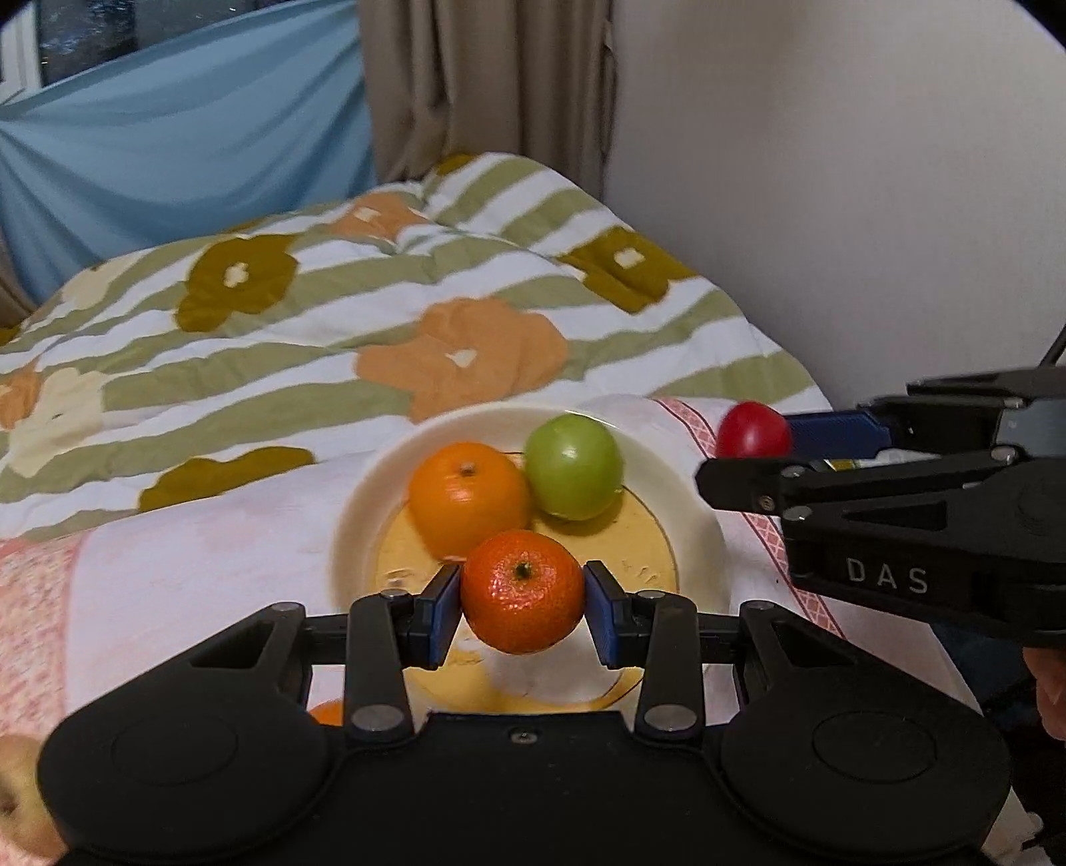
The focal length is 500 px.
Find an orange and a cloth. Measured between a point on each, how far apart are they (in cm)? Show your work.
Orange: at (468, 494), depth ≈ 23.4 cm
Cloth: at (460, 76), depth ≈ 83.8 cm
Difference in the image plane ≈ 86.3 cm
Depth difference = 83.8 - 23.4 = 60.4 cm
Distance = √(difference in the image plane² + depth difference²) = √(86.3² + 60.4²) = 105.3 cm
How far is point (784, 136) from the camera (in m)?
0.68
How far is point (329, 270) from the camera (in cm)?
70.1
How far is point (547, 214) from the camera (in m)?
0.90
